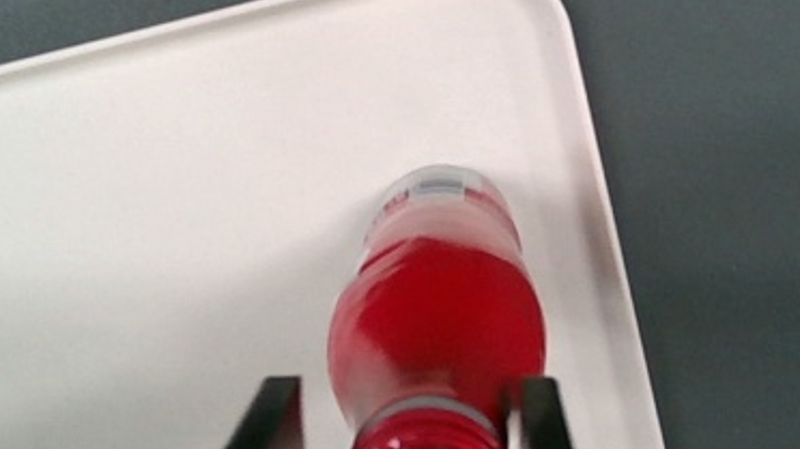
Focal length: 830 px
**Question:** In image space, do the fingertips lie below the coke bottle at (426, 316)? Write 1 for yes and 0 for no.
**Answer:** 1.

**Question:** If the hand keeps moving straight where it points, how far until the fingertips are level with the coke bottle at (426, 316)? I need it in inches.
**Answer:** 0.5 in.

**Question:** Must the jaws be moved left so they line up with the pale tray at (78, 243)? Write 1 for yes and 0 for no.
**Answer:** 1

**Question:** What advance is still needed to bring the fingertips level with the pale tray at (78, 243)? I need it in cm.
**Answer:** 14.5 cm.

